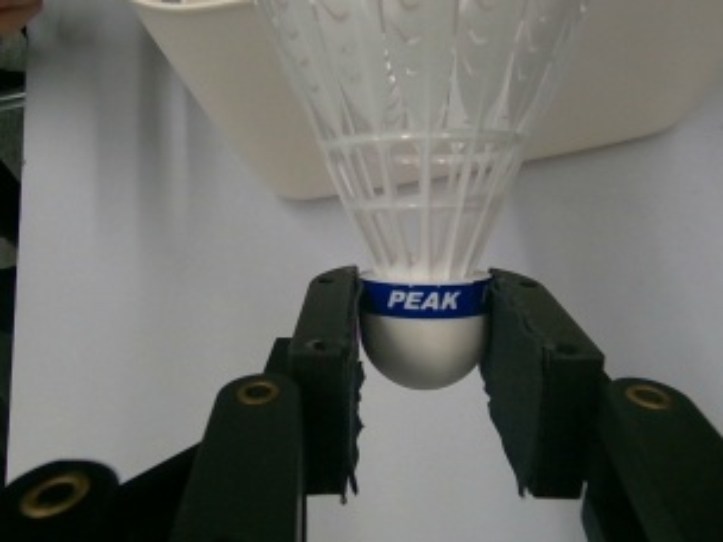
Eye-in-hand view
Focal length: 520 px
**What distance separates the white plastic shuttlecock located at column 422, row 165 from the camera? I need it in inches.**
~3.1 inches

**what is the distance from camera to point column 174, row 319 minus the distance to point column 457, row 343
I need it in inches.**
~7.5 inches

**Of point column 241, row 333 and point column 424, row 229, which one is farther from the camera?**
point column 241, row 333

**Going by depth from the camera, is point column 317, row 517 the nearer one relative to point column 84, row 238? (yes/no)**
yes

